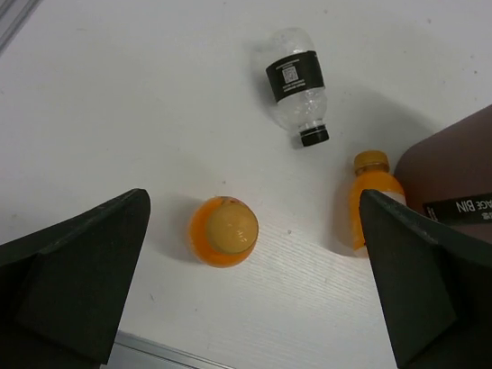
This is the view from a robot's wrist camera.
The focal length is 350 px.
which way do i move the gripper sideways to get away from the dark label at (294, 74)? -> Left.
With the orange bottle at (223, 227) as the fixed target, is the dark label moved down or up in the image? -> Down.
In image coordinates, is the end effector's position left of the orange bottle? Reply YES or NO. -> NO.
